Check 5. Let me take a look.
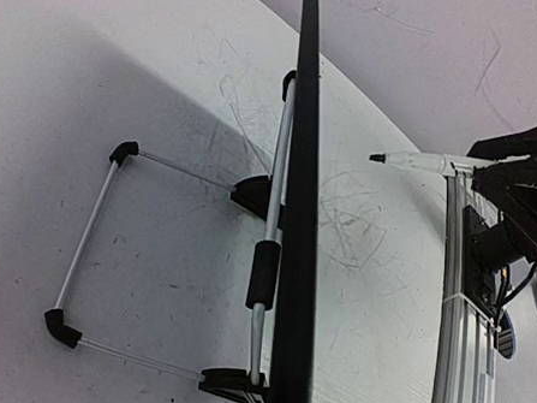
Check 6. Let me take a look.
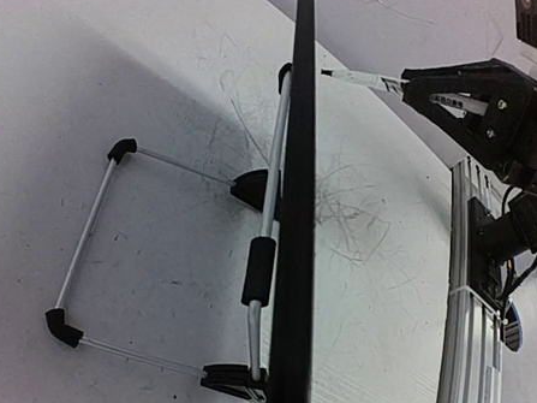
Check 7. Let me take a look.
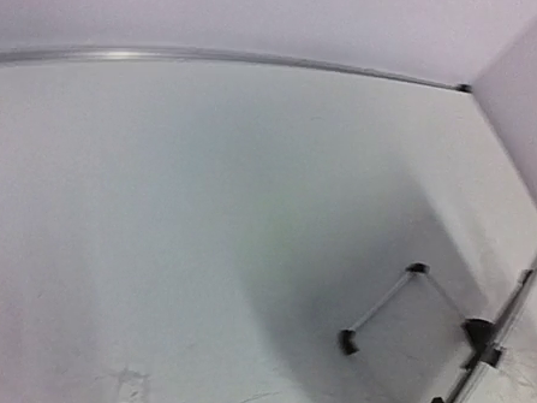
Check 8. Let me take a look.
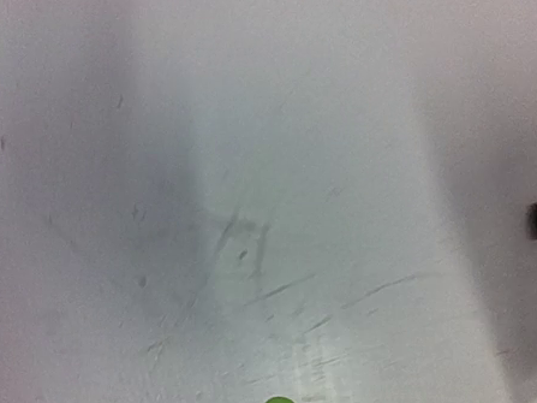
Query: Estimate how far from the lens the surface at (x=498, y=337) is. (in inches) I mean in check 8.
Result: about 9.4 inches
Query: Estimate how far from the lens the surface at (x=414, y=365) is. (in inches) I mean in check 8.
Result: about 9.1 inches
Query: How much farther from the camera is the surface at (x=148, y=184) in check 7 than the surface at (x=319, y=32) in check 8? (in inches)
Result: 5.9 inches
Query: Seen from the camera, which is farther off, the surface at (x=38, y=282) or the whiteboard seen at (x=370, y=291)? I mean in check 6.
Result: the whiteboard seen at (x=370, y=291)
